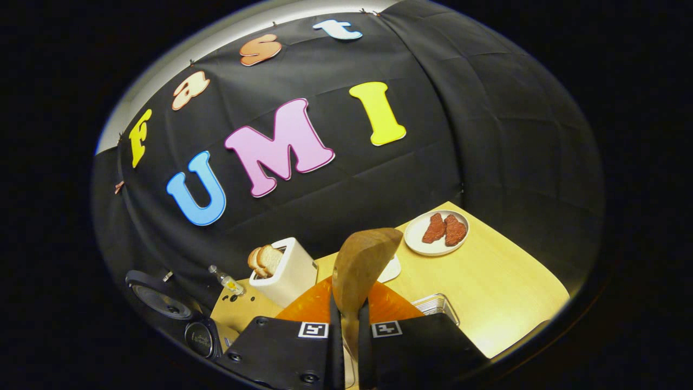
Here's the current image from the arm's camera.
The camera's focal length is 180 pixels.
> What's the range from the camera to the spoon at (360, 265)? A rough figure will do.
84 millimeters.
> Say the depth of the point at (396, 198). A rough figure will do.
764 millimeters.
> which one is more distant the holder at (436, 304) or the small bottle at (224, 280)
The small bottle.
> the camera and the point at (297, 75) more than 200 millimeters apart? Yes or no?
Yes.
> Estimate how far from the lens the point at (389, 275) is. A rough figure will do.
427 millimeters.
> What's the depth to the point at (357, 277)? A rough figure will do.
85 millimeters.
> Distance, the small bottle at (224, 280) to the spoon at (360, 265)? A rough figure will do.
713 millimeters.
